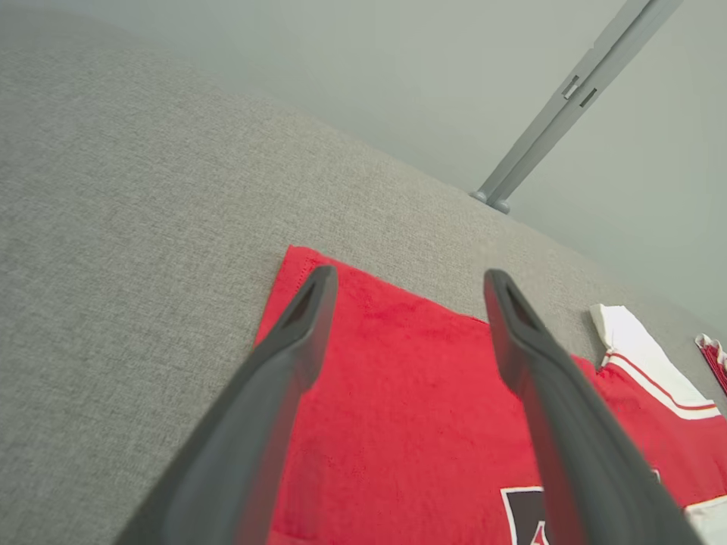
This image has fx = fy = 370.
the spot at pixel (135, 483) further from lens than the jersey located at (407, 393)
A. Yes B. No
B
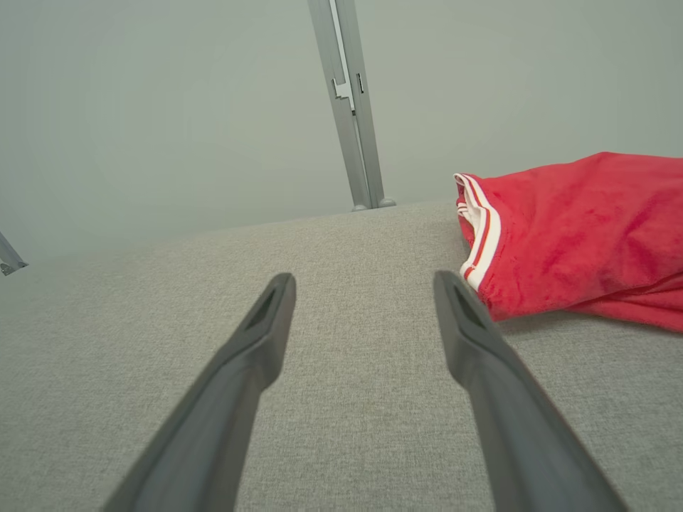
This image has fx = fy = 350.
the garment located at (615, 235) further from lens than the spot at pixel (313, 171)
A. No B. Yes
A
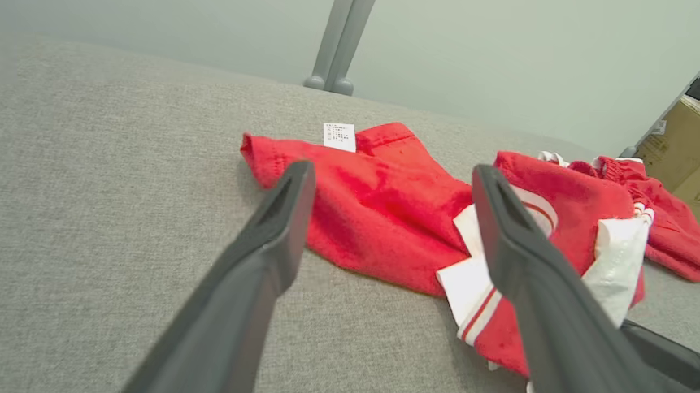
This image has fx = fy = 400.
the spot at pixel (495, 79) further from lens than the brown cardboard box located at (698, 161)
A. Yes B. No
B
